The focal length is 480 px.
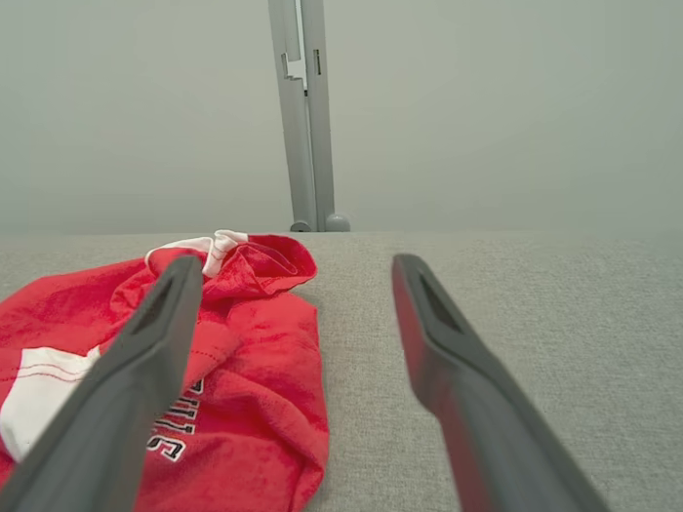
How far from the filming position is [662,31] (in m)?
0.637

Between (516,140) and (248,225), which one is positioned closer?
(516,140)

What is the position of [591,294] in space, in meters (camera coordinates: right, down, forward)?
(0.174, 0.026, 0.363)

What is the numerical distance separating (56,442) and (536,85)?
735 millimetres

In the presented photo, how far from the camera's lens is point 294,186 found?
2.534 ft

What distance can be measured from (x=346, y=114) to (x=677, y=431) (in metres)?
0.572

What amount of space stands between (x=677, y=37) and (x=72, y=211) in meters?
0.952

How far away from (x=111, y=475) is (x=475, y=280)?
1.132ft

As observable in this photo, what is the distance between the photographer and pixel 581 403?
27.4 cm

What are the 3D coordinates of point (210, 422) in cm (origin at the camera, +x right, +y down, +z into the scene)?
(-5.8, 7.4, 21.2)

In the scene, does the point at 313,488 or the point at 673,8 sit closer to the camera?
the point at 313,488

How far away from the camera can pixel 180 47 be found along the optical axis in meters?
0.675

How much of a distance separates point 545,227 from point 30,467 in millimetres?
805

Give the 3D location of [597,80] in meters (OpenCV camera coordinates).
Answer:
(0.339, -0.234, 0.671)

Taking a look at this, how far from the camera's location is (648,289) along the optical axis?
36.7 centimetres

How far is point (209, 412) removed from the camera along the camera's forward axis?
215mm

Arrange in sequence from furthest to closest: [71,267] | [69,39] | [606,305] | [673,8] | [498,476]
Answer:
[69,39] → [673,8] → [71,267] → [606,305] → [498,476]

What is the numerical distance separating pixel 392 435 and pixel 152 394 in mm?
195

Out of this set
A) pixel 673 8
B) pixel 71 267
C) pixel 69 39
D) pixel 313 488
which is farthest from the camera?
pixel 69 39

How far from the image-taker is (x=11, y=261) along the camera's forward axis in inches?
17.42

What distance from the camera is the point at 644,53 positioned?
0.651m

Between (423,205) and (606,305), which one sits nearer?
(606,305)

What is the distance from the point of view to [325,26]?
2.175 feet
